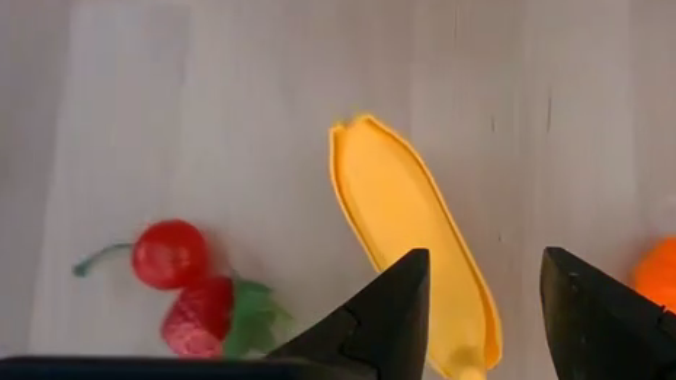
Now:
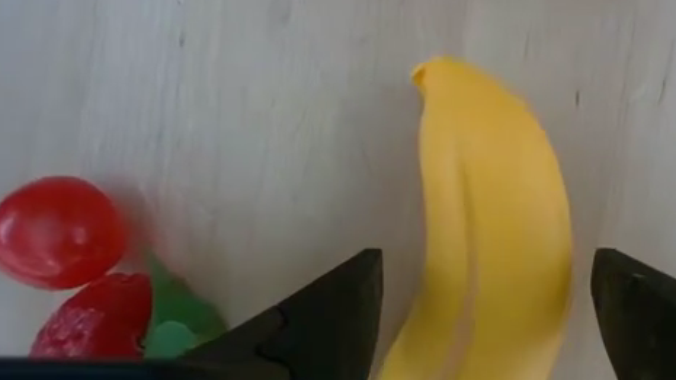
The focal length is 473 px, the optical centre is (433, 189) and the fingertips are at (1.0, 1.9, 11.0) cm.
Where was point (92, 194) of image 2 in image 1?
[189, 227]
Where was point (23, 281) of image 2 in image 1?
[154, 286]
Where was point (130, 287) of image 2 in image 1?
[216, 284]
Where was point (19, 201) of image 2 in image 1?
[148, 237]
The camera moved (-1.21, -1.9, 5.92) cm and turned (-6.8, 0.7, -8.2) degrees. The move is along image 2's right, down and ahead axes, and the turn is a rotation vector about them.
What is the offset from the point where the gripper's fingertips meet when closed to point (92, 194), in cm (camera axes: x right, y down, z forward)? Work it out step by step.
Match in image 1: (189, 227)
Lens distortion: small
With the camera's turn undone = (189, 227) rotated by (6.8, -0.7, 8.2) degrees = (182, 135)
Shift in x = 182 - 92 = 90 px
Pixels from centre = 182 - 433 = -251 px
Depth = (focal length * move right - pixels from centre * move ahead) / shift = (473 * (-1.21) - (-251) * 5.92) / 90 = (-572.33 - (-1485.92)) / 90 = 913.59 / 90 = 10.2 cm
Right of the camera = (x - centre x) * depth / focal length = (92 - 433) * 10.2 / 473 = -7.4 cm
Down from the camera = (y - centre y) * depth / focal length = (194 - 189) * 10.2 / 473 = 0.1 cm
From the fingertips = (right, down, depth) - fingertips = (-7.4, 0.1, 10.2) - (1.0, 1.9, 11.0) = (-8.4, -1.8, -0.8) cm
If I closed now, would that point be between the fingertips? no
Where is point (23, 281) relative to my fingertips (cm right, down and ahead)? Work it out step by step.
Match in image 1: (154, 286)
Lens distortion: small
With the camera's turn undone = (154, 286) rotated by (6.8, -0.7, 8.2) degrees = (143, 189)
Shift in x = 143 - 23 = 120 px
Pixels from centre = 143 - 433 = -290 px
Depth = (focal length * move right - pixels from centre * move ahead) / shift = (473 * (-1.21) - (-290) * 5.92) / 120 = (-572.33 - (-1716.8)) / 120 = 1144.47 / 120 = 9.5 cm
Right of the camera = (x - centre x) * depth / focal length = (23 - 433) * 9.5 / 473 = -8.2 cm
Down from the camera = (y - centre y) * depth / focal length = (281 - 189) * 9.5 / 473 = 1.8 cm
From the fingertips = (right, down, depth) - fingertips = (-8.2, 1.8, 9.5) - (1.0, 1.9, 11.0) = (-9.2, -0.1, -1.5) cm
If I closed now, would that point be between the fingertips? no
